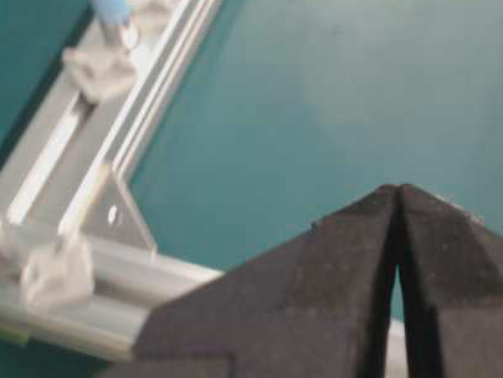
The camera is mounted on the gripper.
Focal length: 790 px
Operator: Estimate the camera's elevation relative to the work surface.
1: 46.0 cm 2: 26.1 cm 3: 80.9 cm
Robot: 2
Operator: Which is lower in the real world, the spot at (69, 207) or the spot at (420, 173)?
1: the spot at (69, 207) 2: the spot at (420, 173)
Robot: 2
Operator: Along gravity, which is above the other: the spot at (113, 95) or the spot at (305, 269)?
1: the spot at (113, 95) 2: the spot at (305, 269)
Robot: 2
